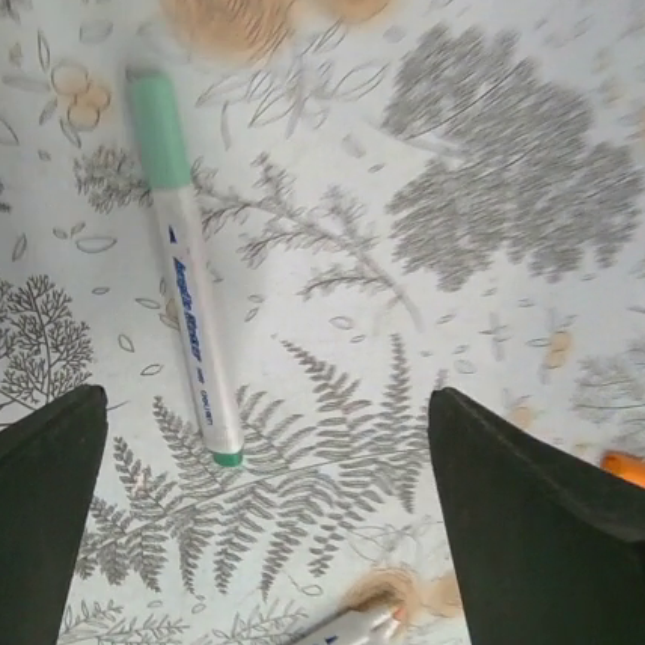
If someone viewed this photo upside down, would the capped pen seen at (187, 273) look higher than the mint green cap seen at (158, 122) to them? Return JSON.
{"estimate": "yes"}

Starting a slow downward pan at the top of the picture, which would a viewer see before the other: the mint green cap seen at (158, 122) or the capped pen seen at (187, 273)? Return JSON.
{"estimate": "the mint green cap"}

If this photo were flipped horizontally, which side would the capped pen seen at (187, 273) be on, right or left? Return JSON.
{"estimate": "right"}

